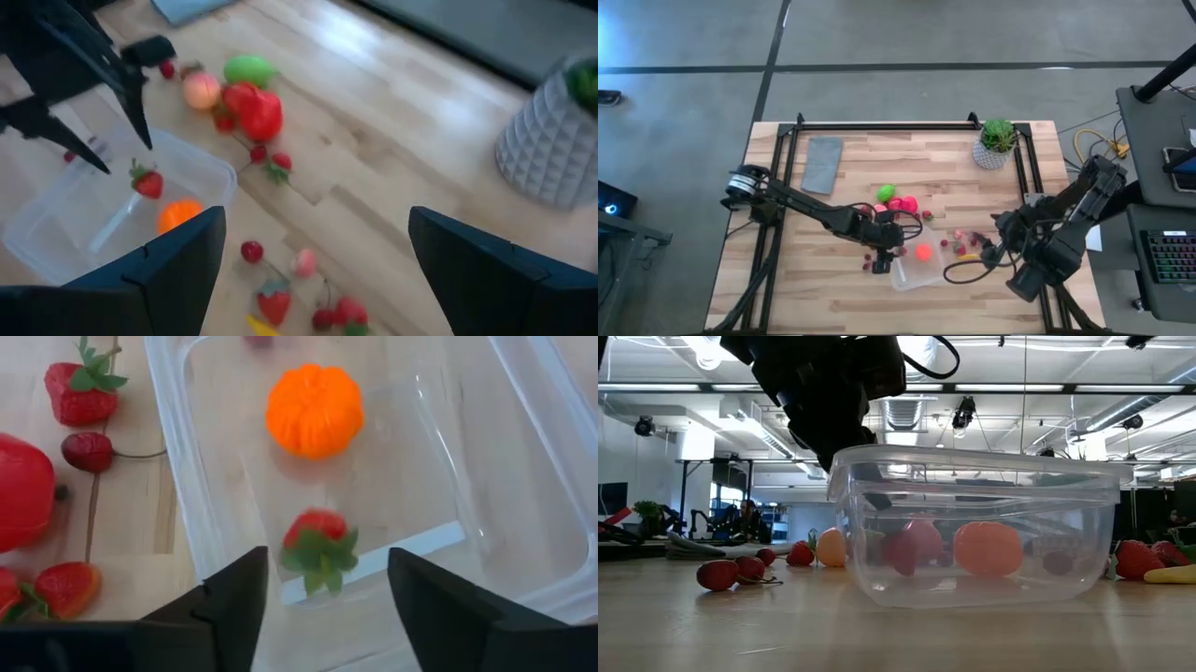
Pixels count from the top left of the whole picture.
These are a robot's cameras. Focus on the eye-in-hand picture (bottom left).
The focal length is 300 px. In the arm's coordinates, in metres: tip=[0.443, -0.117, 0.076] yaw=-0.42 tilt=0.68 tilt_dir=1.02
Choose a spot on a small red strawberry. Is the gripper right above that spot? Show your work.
Small red strawberry: pixel (319, 546)
Where the gripper would land: (318, 568)
Error right in the image ≈ 0.000 m
Error up in the image ≈ 0.009 m
Image right, in the arm's axes = (cos(yaw), sin(yaw)) = (cos(-0.42), sin(-0.42)) = (0.913, -0.408)
Image up, in the arm's axes = (-sin(yaw), cos(yaw)) = (0.408, 0.913)
Move = error right × image right + error up × image up = 0.000 × (0.913, -0.408) + 0.009 × (0.408, 0.913) = (0.004, 0.008) m
Target = tip + move = (0.443, -0.117) + (0.004, 0.008) = (0.447, -0.109) m
Length of the move = √(0.004² + 0.008²) = 0.009 m
Lined up (within 0.02 m)? 0.009 < 0.02, so yes
